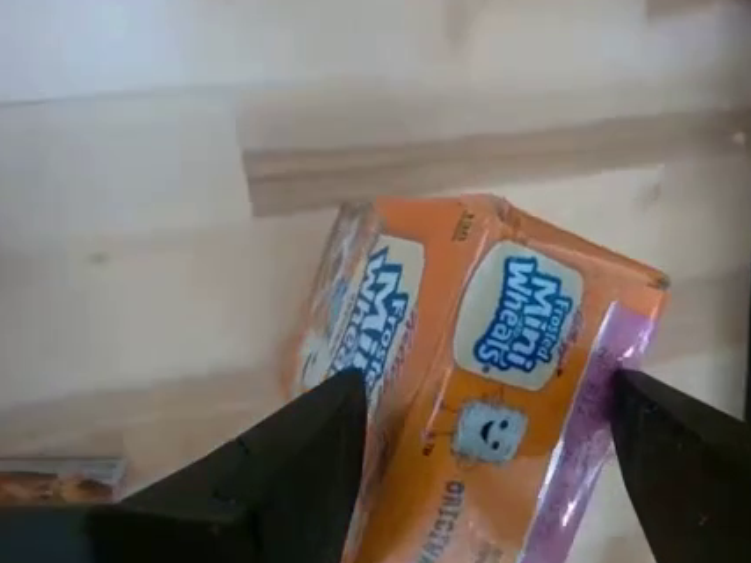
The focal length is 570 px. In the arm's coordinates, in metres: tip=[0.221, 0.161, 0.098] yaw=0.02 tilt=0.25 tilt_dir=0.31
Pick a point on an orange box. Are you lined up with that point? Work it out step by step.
Orange box: pixel (486, 312)
Spot straight below the gripper: (490, 392)
Offset right in the picture ≈ -0.004 m
Offset up in the picture ≈ 0.019 m
Picture right, in the arm's axes = (cos(yaw), sin(yaw)) = (cos(0.02), sin(0.02)) = (1.000, 0.020)
Picture up, in the arm's axes = (-sin(yaw), cos(yaw)) = (-0.020, 1.000)
Move = offset right · picture right + offset up · picture up = -0.004 · (1.000, 0.020) + 0.019 · (-0.020, 1.000) = (-0.004, 0.019) m
New position = tip + move = (0.221, 0.161) + (-0.004, 0.019) = (0.217, 0.180) m
Distance to move = √((-0.004)² + 0.019²) = 0.019 m
Lined up (within 0.02 m)? 0.019 < 0.02, so yes
